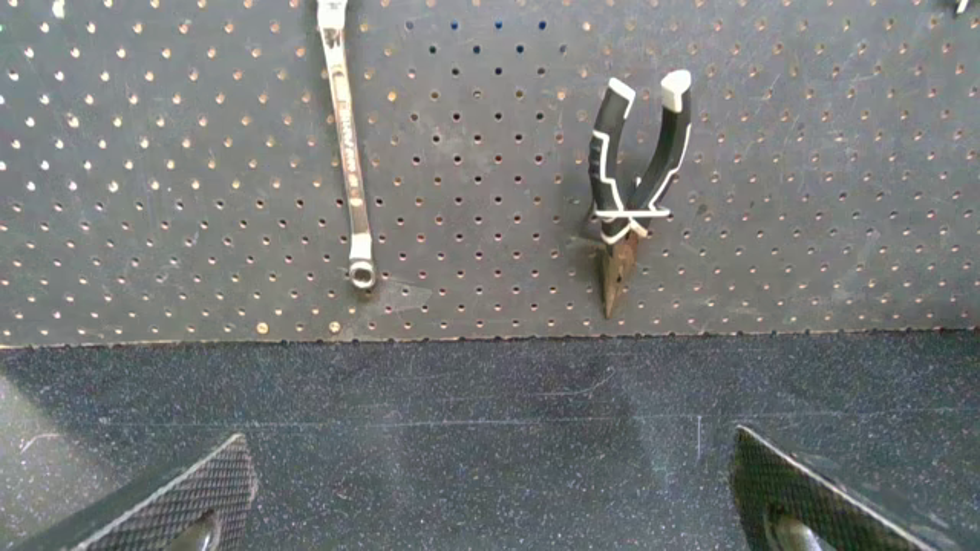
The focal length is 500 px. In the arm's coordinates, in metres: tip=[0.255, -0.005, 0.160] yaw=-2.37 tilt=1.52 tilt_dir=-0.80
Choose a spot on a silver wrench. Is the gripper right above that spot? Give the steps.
Silver wrench: at (362, 265)
Spot straight below the gripper: below the picture
Offset right in the picture ≈ -0.091 m
Offset up in the picture ≈ 0.218 m
Picture right, in the arm's axes = (cos(yaw), sin(yaw)) = (cos(-2.37), sin(-2.37)) = (-0.717, -0.697)
Picture up, in the arm's axes = (-sin(yaw), cos(yaw)) = (0.697, -0.717)
Move = offset right × picture right + offset up × picture up = -0.091 × (-0.717, -0.697) + 0.218 × (0.697, -0.717) = (0.217, -0.093) m
New position = tip + move = (0.255, -0.005) + (0.217, -0.093) = (0.472, -0.098) m
Length of the move = √(0.217² + (-0.093)²) = 0.236 m
Lined up (within 0.02 m)? 0.236 ≥ 0.02, so no
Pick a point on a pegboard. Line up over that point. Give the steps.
Pegboard: at (175, 230)
Spot straight below the gripper: below the picture
Offset right in the picture ≈ -0.217 m
Offset up in the picture ≈ 0.224 m
Picture right, in the arm's axes = (cos(yaw), sin(yaw)) = (cos(-2.37), sin(-2.37)) = (-0.717, -0.697)
Picture up, in the arm's axes = (-sin(yaw), cos(yaw)) = (0.697, -0.717)
Move = offset right × picture right + offset up × picture up = -0.217 × (-0.717, -0.697) + 0.224 × (0.697, -0.717) = (0.312, -0.009) m
New position = tip + move = (0.255, -0.005) + (0.312, -0.009) = (0.567, -0.014) m
Length of the move = √(0.312² + (-0.009)²) = 0.312 m
Lined up before the move (within 0.02 m)? 0.312 ≥ 0.02, so no
